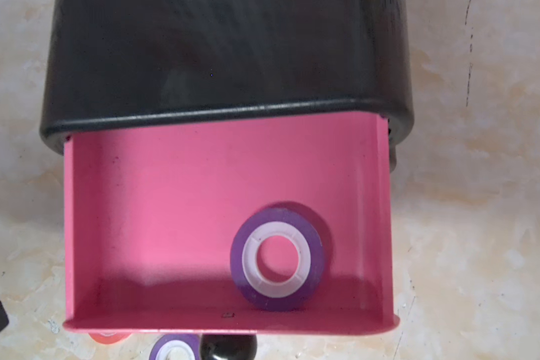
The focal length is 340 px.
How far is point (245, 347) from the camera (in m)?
0.178
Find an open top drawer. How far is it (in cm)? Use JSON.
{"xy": [155, 197], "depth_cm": 20.6}
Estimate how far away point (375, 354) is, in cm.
30.1
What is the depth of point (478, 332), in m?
0.294
